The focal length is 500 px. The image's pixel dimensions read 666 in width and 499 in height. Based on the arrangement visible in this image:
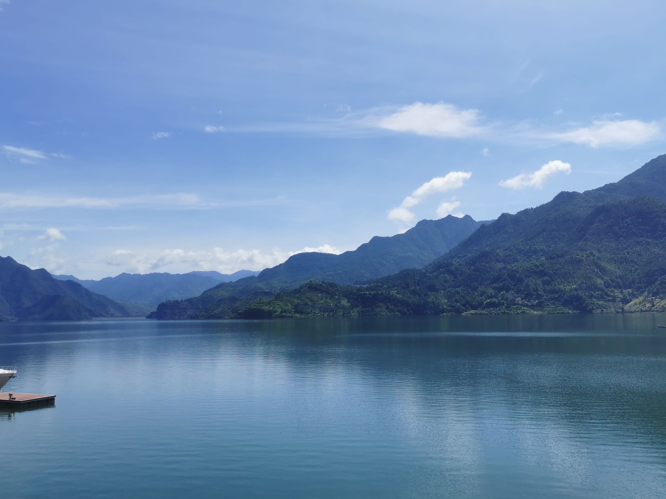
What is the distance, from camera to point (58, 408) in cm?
5837

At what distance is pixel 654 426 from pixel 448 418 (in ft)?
59.4

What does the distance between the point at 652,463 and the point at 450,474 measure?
1477 centimetres

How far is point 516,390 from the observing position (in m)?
64.0

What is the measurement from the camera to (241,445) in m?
41.7

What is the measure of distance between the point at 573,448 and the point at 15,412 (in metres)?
56.8

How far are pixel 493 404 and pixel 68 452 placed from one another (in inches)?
1645

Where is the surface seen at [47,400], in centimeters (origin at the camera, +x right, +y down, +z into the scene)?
(-3433, 1816, 6054)

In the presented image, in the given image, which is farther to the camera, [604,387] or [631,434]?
[604,387]

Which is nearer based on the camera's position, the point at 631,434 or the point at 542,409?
the point at 631,434

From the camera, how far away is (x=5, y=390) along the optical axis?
72.6 m

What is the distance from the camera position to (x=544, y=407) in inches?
2129

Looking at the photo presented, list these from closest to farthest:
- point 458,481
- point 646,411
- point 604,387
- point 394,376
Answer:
1. point 458,481
2. point 646,411
3. point 604,387
4. point 394,376

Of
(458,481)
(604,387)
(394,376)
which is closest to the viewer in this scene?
(458,481)

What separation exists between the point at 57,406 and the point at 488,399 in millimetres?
50851

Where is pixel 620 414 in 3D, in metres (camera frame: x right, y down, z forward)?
(28.92, 16.56, 50.95)

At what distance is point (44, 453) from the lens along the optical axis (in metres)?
40.3

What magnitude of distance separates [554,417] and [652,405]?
45.1 feet

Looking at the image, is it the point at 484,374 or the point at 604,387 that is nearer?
the point at 604,387

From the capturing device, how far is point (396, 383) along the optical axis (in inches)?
2793

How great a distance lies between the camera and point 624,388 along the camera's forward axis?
64820 mm

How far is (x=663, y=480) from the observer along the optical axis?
107 feet

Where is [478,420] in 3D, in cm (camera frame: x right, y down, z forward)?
(1388, 1637, 4826)
